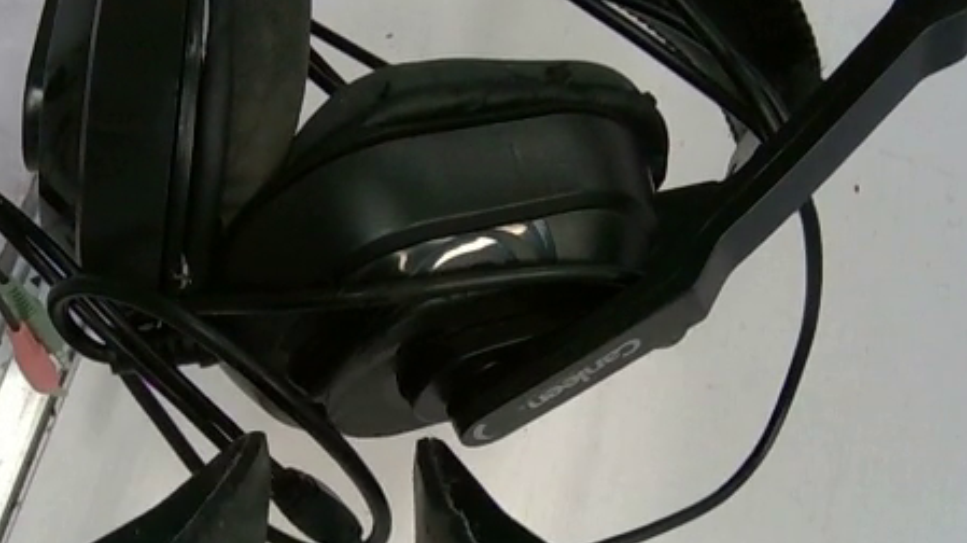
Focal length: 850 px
Moving sideways, through which edge could the mic boom at column 828, row 106 leave the frame after the shorter trip: right or left? Answer: Right
If this photo were printed and then turned round through a full circle, which side would the mic boom at column 828, row 106 be on, right or left? Answer: Right
